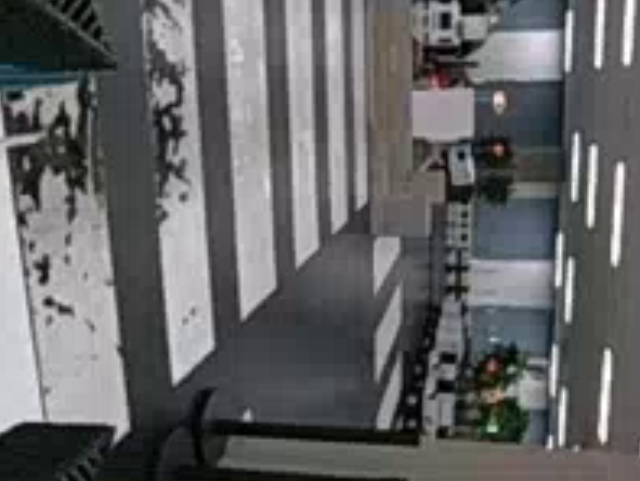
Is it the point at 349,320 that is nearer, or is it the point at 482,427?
the point at 349,320

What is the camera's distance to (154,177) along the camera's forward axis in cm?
249.2

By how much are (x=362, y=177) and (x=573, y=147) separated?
25.665 feet

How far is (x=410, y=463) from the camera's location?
9.773 feet

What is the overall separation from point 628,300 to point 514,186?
7.591m

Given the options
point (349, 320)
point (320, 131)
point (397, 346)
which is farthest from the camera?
point (397, 346)

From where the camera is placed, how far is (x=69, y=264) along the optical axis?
2.010m

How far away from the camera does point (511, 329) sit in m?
15.342

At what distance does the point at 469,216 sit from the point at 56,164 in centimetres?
1390.3

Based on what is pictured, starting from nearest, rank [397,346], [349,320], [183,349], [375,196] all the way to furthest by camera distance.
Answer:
[183,349]
[349,320]
[375,196]
[397,346]

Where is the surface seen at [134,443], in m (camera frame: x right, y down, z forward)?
(-0.617, 0.684, 2.402)

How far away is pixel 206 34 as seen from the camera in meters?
2.891

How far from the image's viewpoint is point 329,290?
5159mm

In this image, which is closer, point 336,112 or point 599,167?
point 336,112

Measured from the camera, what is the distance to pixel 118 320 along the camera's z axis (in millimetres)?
2275

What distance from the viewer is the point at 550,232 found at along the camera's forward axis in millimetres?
14909

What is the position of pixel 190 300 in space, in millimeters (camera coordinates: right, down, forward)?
(-501, 236, 2792)

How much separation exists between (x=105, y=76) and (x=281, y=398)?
92.85 inches

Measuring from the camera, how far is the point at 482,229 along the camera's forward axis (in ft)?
50.335

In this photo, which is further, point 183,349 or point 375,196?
point 375,196

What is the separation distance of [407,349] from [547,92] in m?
7.391

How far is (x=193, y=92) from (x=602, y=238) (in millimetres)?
7737

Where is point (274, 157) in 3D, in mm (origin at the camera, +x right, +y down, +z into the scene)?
(-233, -439, 3775)
